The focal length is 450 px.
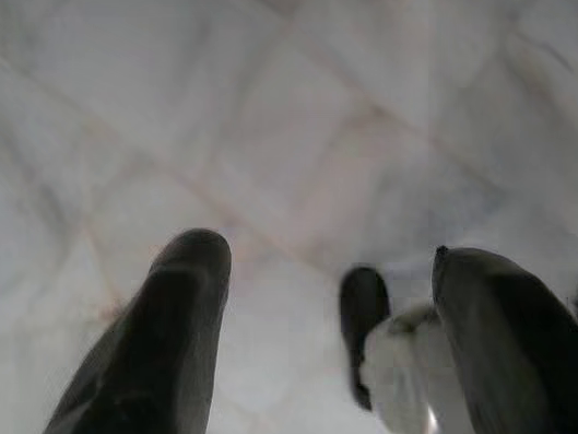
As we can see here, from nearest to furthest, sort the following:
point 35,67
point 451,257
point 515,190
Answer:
point 451,257, point 515,190, point 35,67

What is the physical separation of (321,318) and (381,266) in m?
0.117

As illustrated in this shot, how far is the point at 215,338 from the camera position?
9.0 centimetres

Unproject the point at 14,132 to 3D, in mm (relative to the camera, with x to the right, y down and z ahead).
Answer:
(-433, -133, 690)

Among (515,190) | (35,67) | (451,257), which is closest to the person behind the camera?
(451,257)

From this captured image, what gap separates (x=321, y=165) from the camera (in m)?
0.654

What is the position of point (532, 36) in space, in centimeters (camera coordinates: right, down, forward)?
(35.9, -26.6, 63.7)

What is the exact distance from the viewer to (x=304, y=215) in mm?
654

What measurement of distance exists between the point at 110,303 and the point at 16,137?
0.303 metres

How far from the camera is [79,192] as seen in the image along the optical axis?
2.229 feet

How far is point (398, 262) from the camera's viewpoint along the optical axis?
64.3cm

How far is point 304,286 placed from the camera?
651 millimetres

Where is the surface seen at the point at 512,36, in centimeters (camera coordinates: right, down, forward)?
(33.1, -26.6, 63.8)

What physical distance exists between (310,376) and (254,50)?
495 mm

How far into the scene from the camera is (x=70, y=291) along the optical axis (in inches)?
26.66

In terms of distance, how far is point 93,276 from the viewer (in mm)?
675

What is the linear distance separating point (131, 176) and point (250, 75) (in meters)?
0.238

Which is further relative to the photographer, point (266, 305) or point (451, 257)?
point (266, 305)

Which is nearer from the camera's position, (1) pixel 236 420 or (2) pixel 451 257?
(2) pixel 451 257

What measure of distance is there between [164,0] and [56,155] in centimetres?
30.3

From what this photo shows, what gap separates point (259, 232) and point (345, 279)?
145 millimetres

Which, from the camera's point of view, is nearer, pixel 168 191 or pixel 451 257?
pixel 451 257

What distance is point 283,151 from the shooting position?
0.658 meters
